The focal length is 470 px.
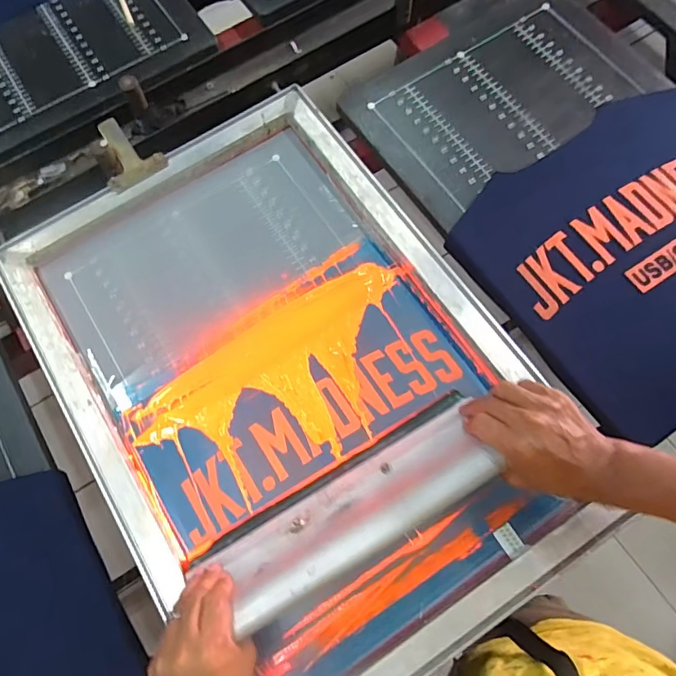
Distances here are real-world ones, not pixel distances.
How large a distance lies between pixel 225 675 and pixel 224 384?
0.940ft

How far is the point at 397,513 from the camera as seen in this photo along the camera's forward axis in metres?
0.413

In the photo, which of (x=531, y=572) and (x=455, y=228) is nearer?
(x=531, y=572)

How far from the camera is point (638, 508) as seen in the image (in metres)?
0.400

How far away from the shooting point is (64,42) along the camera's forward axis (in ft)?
2.315

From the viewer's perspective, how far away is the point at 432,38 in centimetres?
72.9

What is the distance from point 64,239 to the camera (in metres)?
0.588

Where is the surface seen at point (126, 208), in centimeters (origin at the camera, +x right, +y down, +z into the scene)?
(-28.2, -17.1, 60.7)

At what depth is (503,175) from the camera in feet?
2.097

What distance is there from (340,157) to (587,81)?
0.367 metres

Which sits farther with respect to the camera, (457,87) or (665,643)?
(665,643)

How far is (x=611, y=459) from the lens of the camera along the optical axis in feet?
1.314

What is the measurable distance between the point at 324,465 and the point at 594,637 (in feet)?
1.045

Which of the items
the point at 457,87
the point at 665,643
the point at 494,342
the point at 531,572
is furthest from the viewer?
the point at 665,643

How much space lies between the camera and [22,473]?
1.645 feet

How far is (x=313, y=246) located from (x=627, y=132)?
462mm

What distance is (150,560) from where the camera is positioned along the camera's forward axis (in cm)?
45.6

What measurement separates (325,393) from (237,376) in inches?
4.17

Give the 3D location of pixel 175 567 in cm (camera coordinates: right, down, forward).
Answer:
(-16.7, 23.5, 46.0)

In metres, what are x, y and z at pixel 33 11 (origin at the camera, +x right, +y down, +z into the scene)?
(-0.485, -0.516, 0.726)

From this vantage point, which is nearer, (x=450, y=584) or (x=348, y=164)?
(x=450, y=584)

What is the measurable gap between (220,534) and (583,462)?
357 millimetres

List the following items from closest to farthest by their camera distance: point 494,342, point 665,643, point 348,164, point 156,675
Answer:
point 156,675 → point 494,342 → point 348,164 → point 665,643
